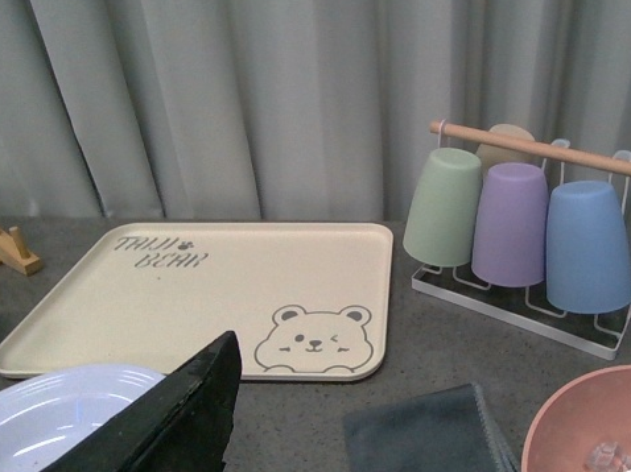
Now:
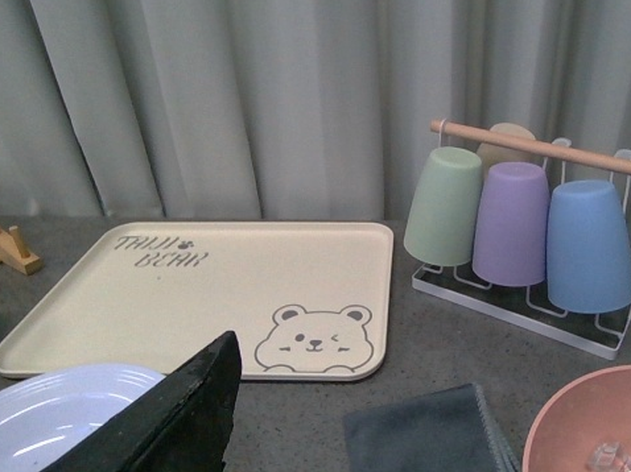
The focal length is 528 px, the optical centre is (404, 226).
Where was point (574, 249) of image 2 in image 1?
[573, 250]
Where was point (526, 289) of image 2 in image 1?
[525, 290]
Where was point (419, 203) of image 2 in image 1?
[418, 204]
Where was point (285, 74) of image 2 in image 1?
[285, 75]
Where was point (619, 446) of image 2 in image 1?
[618, 445]
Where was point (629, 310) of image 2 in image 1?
[627, 310]
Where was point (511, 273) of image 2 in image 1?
[510, 274]
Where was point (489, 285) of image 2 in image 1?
[488, 285]
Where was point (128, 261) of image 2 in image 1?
[128, 262]
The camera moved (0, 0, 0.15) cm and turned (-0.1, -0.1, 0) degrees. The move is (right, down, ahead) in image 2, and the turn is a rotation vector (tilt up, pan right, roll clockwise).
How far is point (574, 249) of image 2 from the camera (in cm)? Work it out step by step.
Match in image 1: (573, 250)
Lens distortion: small
With the camera's turn undone = (573, 250) rotated by (0.1, 0.1, 0) degrees = (574, 249)
Parallax in x = 574 - 574 = 0 px, too small to triangulate
Estimated depth ~ 46.3 cm
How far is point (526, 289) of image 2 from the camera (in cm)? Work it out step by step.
Match in image 1: (525, 290)
Lens distortion: small
With the camera's turn undone = (525, 290) rotated by (0.1, 0.1, 0) degrees = (526, 289)
Parallax in x = 526 - 526 = 0 px, too small to triangulate
Estimated depth ~ 58.5 cm
